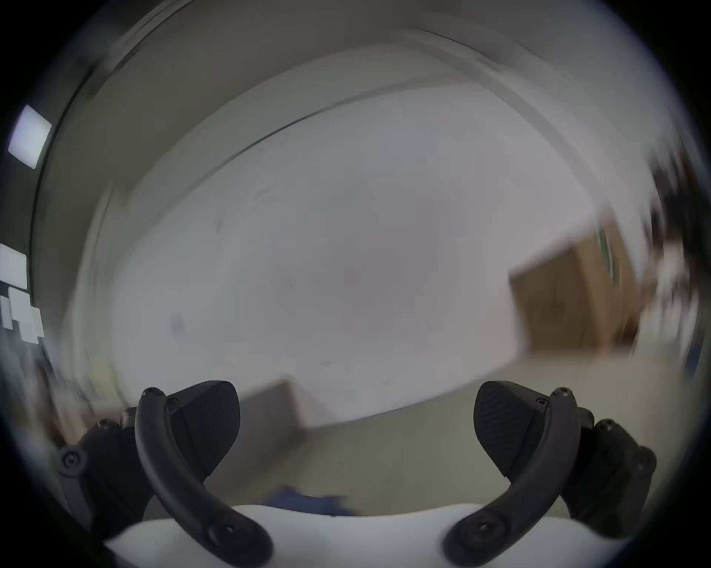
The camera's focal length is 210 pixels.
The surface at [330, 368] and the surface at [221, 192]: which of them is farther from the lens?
The surface at [221, 192]
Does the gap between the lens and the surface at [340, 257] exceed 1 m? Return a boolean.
True
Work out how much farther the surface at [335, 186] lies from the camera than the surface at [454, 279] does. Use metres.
Approx. 0.28 m
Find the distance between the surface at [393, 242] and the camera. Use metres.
Approx. 1.31 m
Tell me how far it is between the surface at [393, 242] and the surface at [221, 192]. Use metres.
Approx. 1.77 m
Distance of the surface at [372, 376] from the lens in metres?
Approx. 1.15 m
